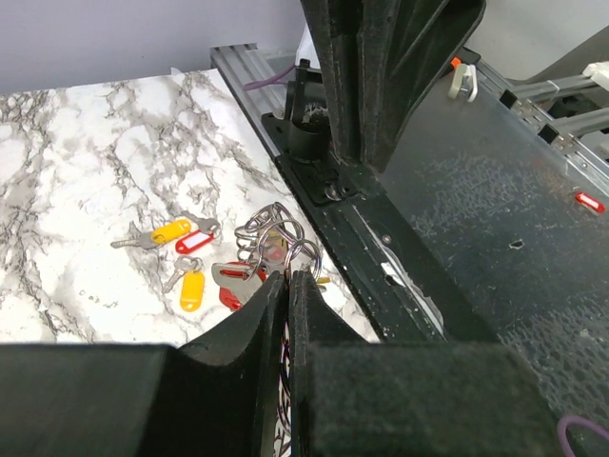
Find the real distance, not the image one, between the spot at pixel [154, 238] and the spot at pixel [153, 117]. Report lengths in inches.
9.0 in

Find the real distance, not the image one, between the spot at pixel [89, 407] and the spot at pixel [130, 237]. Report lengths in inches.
17.7 in

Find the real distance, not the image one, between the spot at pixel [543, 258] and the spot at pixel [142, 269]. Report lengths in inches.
20.9 in

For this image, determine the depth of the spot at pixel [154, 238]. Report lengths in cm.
44.1 cm

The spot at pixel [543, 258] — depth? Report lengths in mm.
523 mm

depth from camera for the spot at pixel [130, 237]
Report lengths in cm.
43.8 cm

